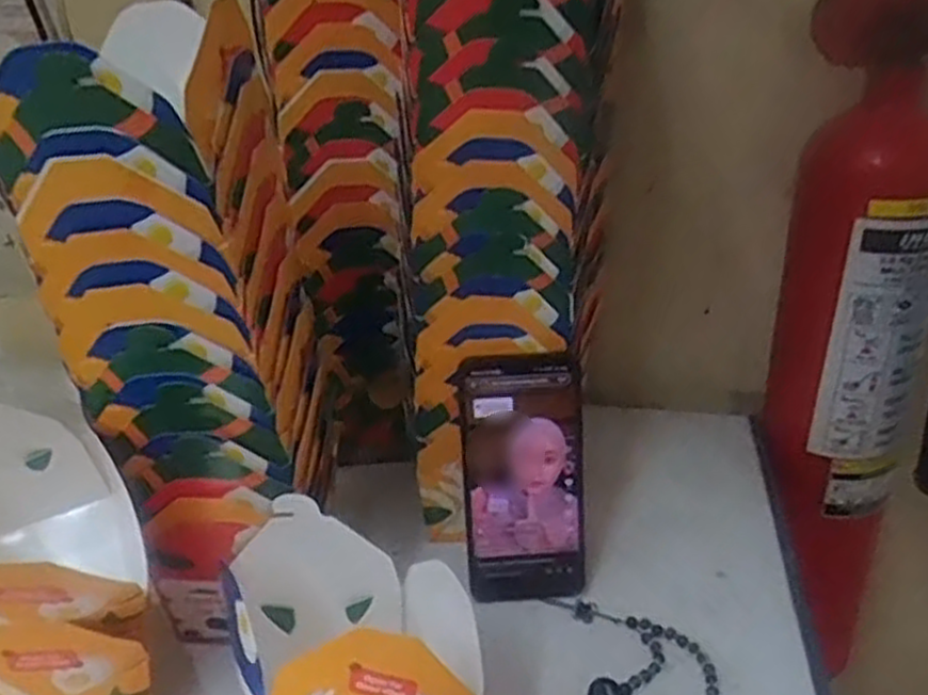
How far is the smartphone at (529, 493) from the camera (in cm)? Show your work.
Edges: (516, 356), (530, 599)
Real span parallel to the image plane ≈ 15.9 cm
Apparent span = √((530 − 516)² + (599 − 356)²) = 243 px
Focal length ≈ 850 px
Depth = focal length × real span / apparent span = 850 × 15.9 / 243 = 55.6 cm
